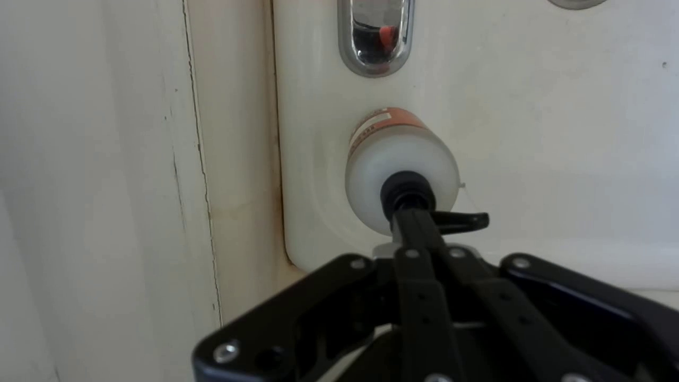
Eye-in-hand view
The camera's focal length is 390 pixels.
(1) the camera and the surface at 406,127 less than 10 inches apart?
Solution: Yes
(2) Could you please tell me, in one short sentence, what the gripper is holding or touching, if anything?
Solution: The gripper appears to be touching the top of a pump bottle.
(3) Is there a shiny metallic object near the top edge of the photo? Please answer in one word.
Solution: Yes
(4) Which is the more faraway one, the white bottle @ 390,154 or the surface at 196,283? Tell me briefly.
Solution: The surface at 196,283, by depth.
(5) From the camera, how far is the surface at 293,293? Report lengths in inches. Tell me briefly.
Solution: About 4.1 inches.
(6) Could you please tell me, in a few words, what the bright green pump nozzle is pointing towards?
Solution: The nozzle is black, pointing right.
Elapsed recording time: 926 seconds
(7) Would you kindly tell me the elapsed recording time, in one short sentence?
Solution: The elapsed recording time is 926 seconds.
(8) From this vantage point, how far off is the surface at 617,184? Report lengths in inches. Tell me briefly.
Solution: The camera is 13.0 inches from the surface at 617,184.
